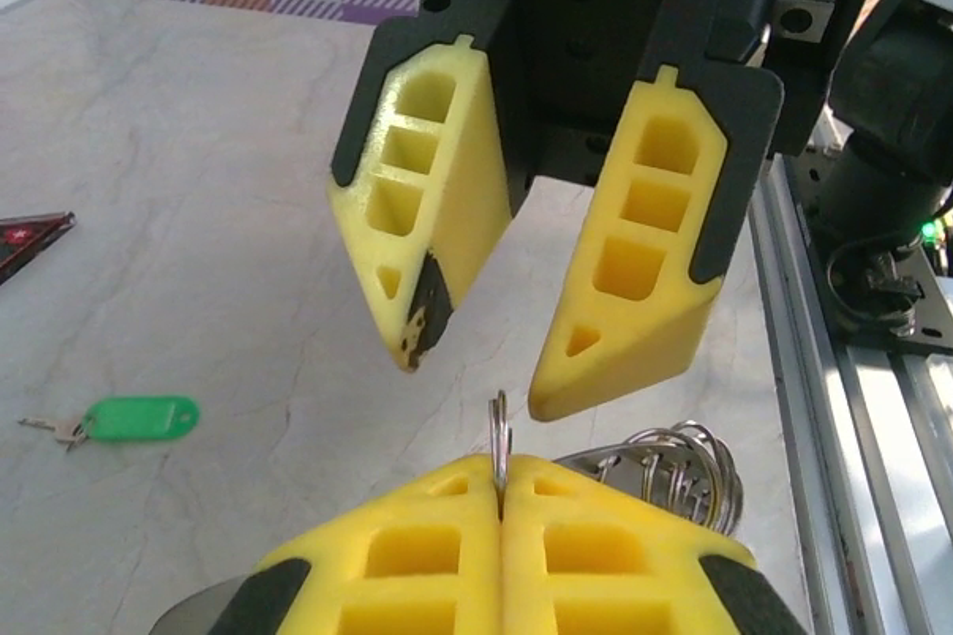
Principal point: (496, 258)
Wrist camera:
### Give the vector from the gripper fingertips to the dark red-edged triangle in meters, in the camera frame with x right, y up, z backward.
(-0.280, 0.048, -0.272)

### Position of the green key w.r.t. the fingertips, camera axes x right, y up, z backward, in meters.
(-0.169, -0.039, -0.190)

